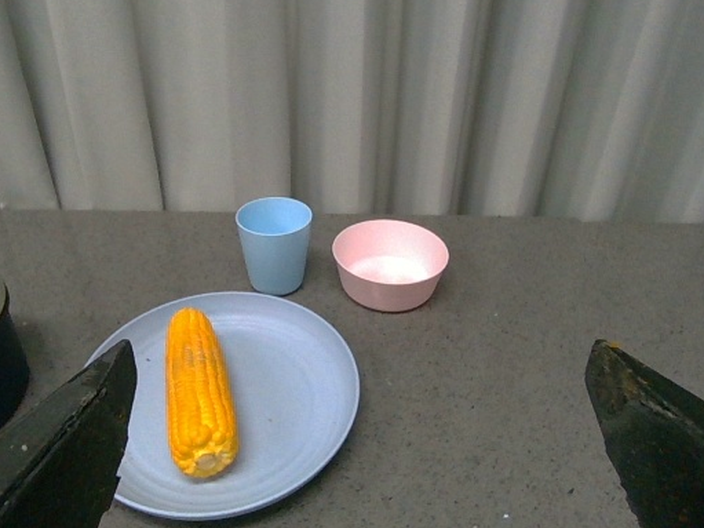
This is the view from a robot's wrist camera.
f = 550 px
If a printed copy of the photo were rotated by 180 degrees twice, where would the corn be, left or right?
=> Left.
If the gripper must move away from the corn, should it shift right or left in this view?
=> Right.
